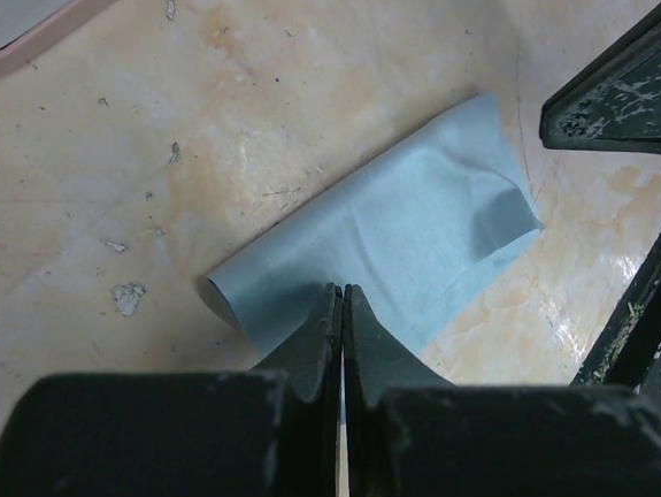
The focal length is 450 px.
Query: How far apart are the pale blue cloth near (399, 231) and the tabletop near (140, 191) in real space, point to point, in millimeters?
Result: 86 millimeters
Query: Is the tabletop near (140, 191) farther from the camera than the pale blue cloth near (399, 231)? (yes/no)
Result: no
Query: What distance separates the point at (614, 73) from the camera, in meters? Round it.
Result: 0.12 meters
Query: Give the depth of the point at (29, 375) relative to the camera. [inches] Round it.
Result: 5 inches
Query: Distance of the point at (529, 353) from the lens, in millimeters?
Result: 197 millimeters
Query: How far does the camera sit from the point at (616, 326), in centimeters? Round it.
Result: 25 centimeters
